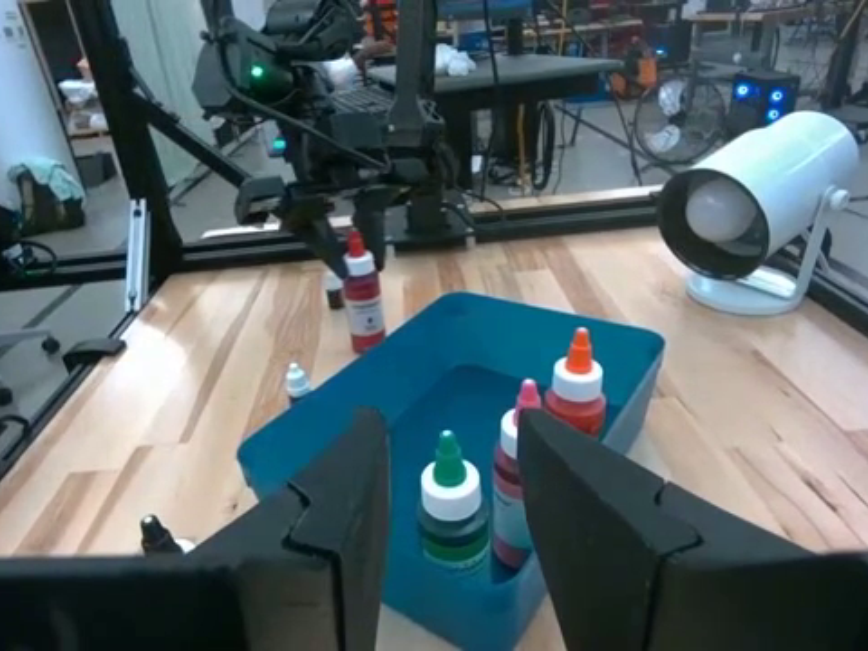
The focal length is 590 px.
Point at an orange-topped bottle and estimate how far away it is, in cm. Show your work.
Pixel: (574, 396)
Edges: (553, 370), (601, 385)
Size in pixels = √((601 - 553)² + (385 - 370)²) = 50 px
Actual size ≈ 2.8 cm
Distance from the camera = focal length · actual size / size in pixels = 590 · 2.8 / 50 = 33.0 cm
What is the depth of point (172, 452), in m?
0.47
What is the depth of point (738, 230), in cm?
51.9
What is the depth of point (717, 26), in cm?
412.8
